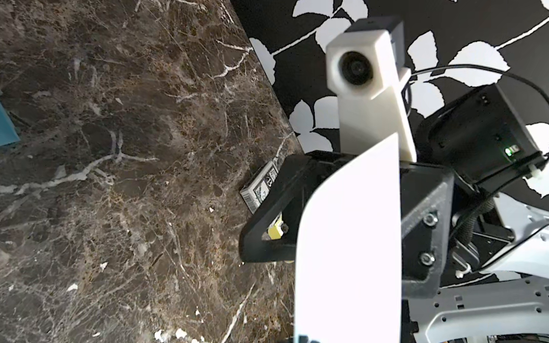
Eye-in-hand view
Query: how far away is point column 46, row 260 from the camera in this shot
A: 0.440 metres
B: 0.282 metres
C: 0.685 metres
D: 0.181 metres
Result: B
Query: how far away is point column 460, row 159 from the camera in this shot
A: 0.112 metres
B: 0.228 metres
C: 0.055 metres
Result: B
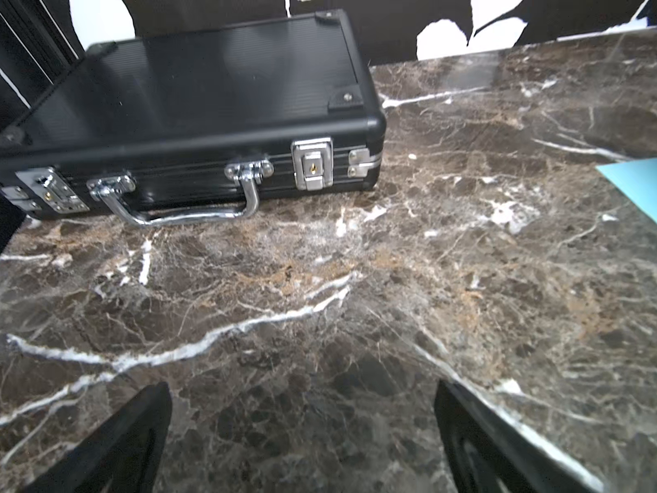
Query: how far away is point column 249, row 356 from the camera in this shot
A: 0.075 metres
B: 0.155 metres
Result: B
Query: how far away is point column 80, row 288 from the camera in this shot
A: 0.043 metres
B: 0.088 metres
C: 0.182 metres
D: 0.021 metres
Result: C
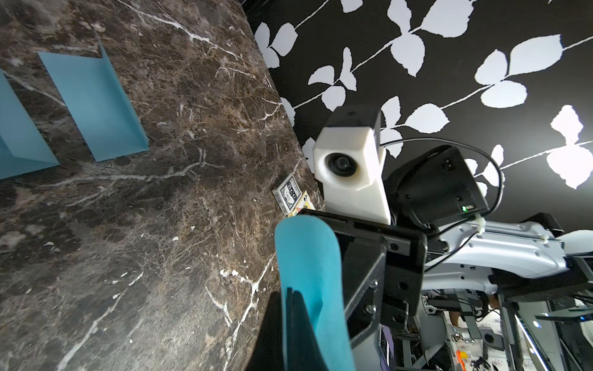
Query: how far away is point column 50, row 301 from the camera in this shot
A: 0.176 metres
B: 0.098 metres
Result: A
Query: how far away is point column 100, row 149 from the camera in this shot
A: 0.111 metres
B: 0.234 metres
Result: B
